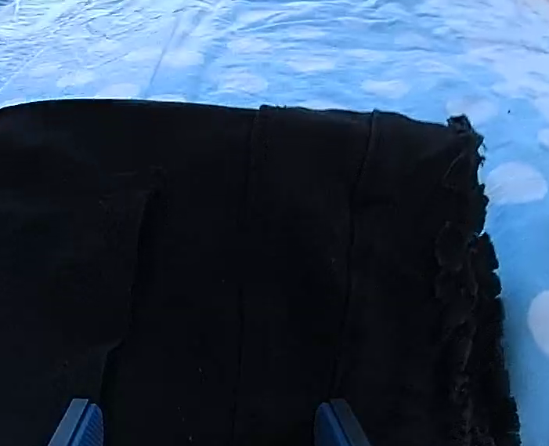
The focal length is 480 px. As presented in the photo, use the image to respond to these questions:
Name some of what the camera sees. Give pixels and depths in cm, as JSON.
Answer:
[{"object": "pants", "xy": [168, 292], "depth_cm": 13.3}]

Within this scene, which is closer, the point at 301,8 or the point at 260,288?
the point at 260,288

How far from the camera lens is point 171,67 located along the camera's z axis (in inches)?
12.72

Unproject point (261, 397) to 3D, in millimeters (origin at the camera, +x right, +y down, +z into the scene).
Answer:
(-3, 43, 115)

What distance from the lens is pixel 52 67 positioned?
359 millimetres

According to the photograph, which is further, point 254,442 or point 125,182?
point 125,182

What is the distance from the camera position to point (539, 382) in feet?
0.418

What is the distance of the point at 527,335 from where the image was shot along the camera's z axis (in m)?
0.141

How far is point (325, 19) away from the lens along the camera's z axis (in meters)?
0.398

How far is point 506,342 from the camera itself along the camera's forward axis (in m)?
0.141

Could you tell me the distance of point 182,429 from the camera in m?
0.113

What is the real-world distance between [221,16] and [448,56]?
20.1 cm

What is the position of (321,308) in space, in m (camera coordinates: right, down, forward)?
(0.012, 0.022, 0.124)

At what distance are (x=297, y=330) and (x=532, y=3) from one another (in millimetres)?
609

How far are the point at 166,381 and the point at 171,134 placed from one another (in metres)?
0.077

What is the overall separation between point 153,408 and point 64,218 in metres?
0.071

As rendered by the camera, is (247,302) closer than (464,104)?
Yes

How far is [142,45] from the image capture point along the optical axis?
14.47 inches
